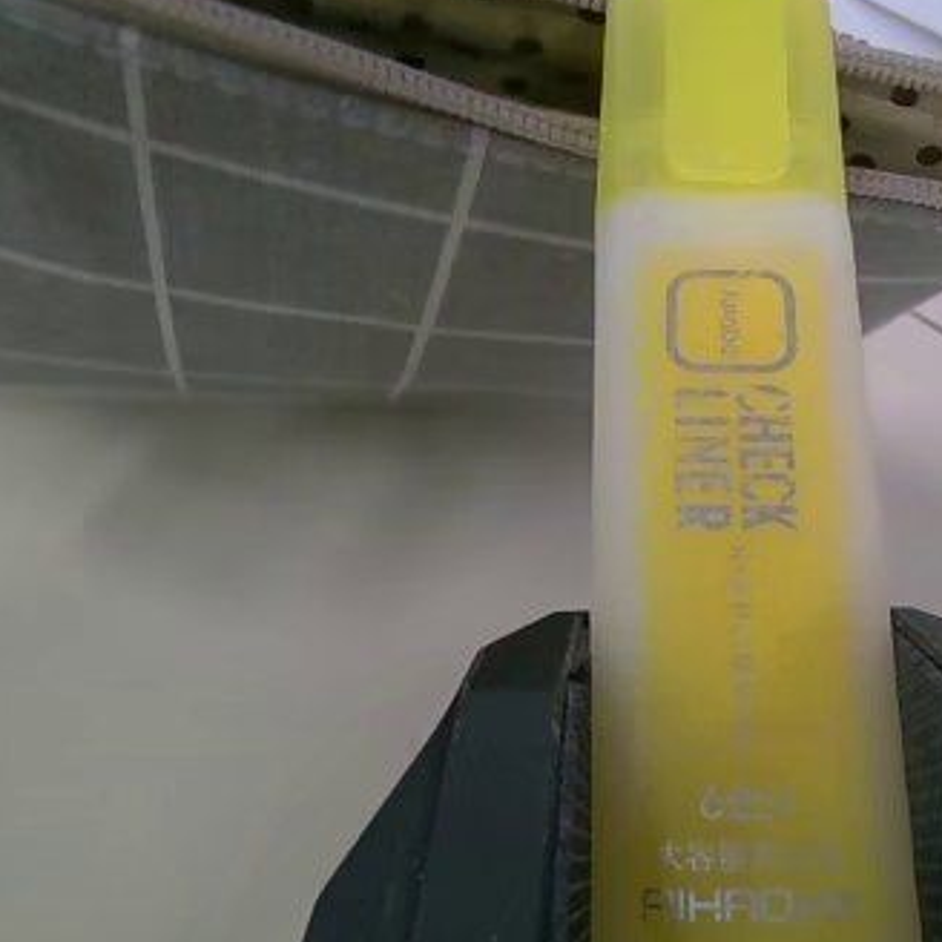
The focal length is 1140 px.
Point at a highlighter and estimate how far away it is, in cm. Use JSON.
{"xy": [753, 871], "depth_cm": 8.2}
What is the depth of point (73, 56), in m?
0.11
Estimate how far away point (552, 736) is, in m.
0.07
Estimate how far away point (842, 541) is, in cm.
9.2
